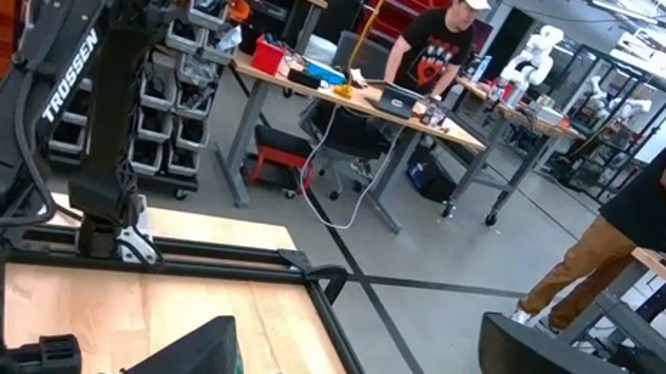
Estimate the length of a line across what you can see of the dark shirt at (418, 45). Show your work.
Physical span ≈ 30.4 cm
Opposite edges: (403, 35), (447, 63)
Span in pixels = √((447 − 403)² + (63 − 35)²) = 52 px
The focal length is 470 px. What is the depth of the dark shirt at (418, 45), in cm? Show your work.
Depth = focal length × physical span / span in pixels = 470 × 30.4 / 52 = 274.8 cm
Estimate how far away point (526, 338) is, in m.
0.088
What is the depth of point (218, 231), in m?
0.900
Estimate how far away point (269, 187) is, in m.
3.164
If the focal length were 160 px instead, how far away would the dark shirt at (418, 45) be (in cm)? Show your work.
Depth = focal length × physical span / span in pixels = 160 × 30.4 / 52 = 93.5 cm
